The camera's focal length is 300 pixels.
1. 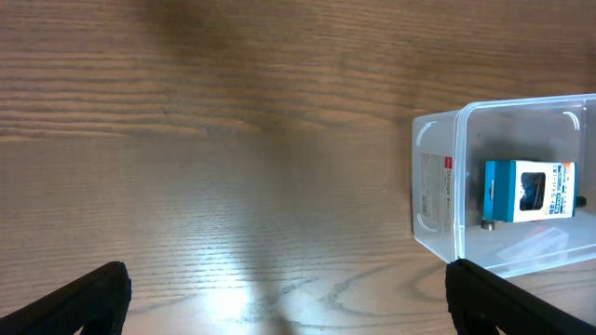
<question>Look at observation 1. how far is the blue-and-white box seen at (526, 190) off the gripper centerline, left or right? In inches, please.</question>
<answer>Right 11.1 inches.</answer>
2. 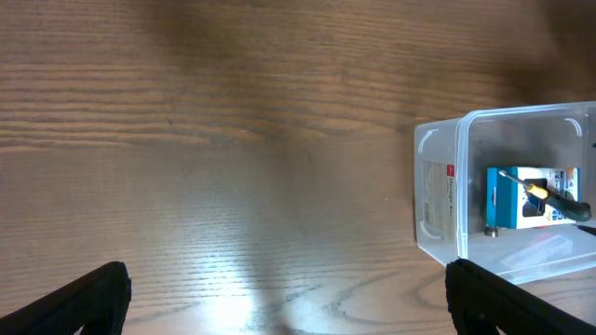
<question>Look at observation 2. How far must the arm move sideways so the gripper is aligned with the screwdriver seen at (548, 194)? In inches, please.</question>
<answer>Right 12.4 inches.</answer>
